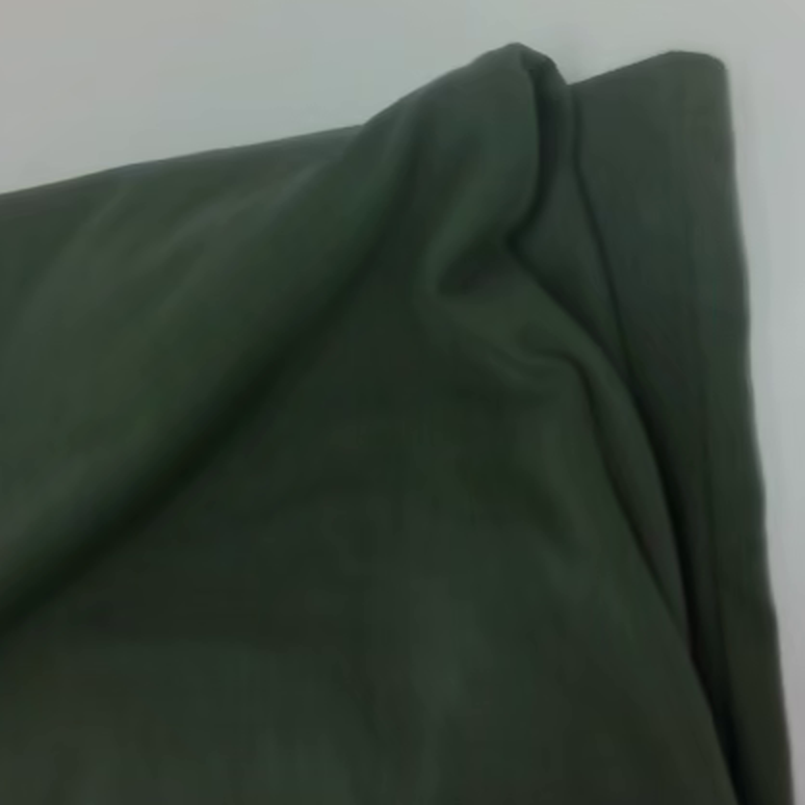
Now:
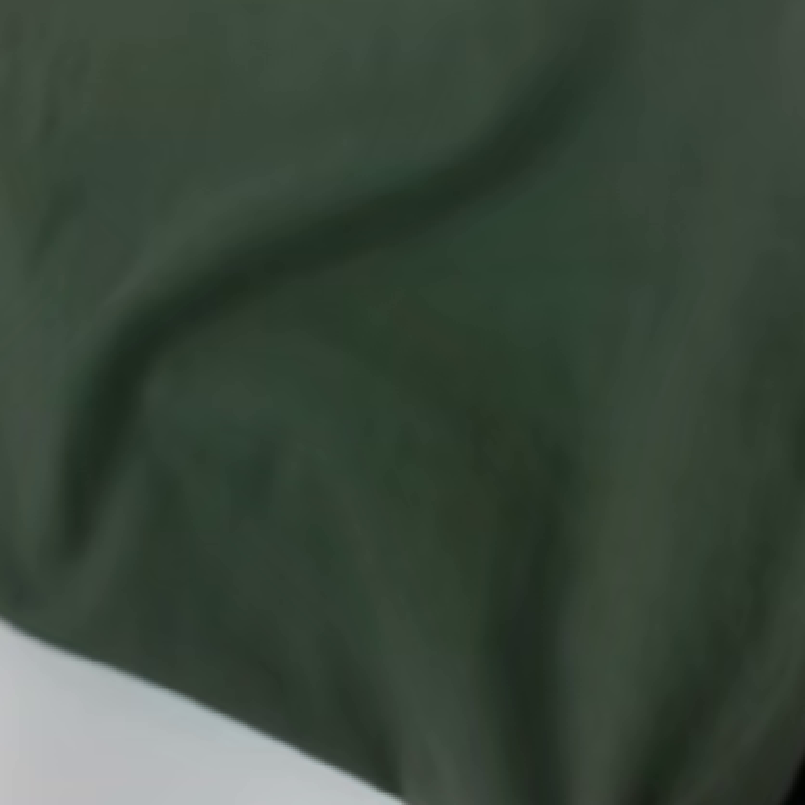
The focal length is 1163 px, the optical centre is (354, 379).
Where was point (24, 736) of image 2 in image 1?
out of view
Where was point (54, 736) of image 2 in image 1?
out of view
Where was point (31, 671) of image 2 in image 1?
out of view
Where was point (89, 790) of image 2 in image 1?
out of view
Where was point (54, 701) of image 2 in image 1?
out of view
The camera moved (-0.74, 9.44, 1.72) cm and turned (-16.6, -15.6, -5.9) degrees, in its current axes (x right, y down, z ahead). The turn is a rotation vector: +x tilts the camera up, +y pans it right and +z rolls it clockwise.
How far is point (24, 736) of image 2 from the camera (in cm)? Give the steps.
Same point in image 1: out of view, so can't triangulate
Estimated depth: about 32.2 cm
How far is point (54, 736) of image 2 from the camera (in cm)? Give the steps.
Same point in image 1: out of view, so can't triangulate
Estimated depth: about 31.6 cm
